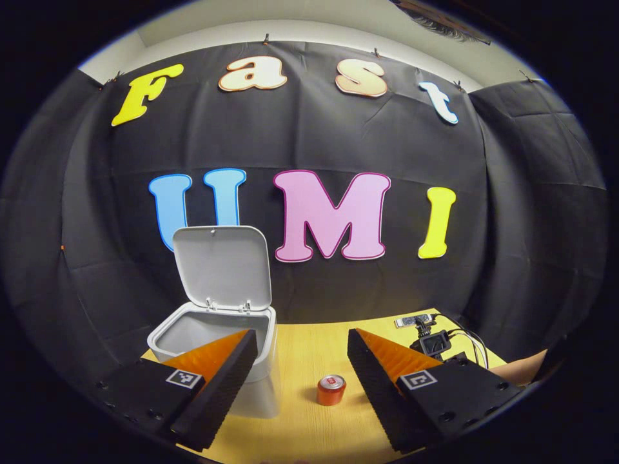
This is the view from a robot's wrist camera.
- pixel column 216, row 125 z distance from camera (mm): 520
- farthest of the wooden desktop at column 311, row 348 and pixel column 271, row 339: wooden desktop at column 311, row 348
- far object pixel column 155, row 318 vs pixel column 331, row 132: pixel column 155, row 318
